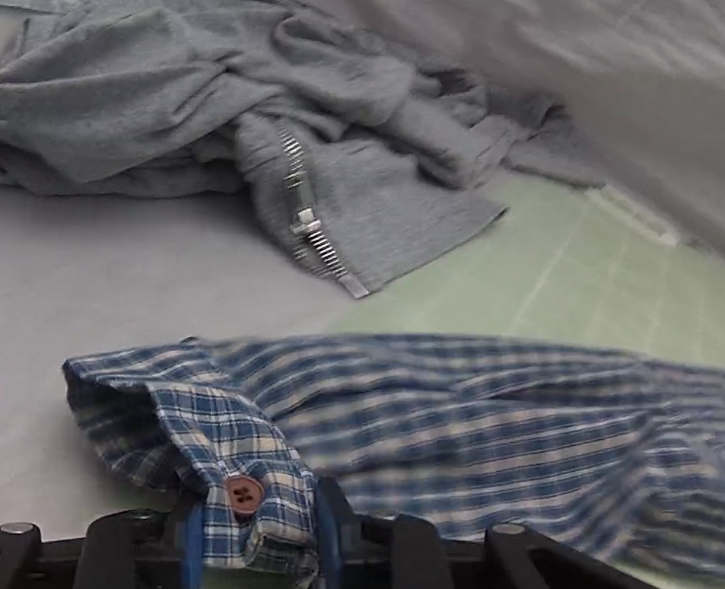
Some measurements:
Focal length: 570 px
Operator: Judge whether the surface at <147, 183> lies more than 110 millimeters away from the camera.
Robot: yes
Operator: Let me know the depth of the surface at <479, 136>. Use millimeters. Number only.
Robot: 400
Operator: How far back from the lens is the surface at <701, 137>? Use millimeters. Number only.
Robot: 420
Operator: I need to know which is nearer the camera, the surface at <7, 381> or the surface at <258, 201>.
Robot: surface at <7, 381>
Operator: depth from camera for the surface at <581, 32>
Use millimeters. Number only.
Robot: 421
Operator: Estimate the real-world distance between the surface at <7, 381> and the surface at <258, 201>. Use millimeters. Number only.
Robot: 140
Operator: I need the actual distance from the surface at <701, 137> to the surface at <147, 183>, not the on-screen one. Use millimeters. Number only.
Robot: 438
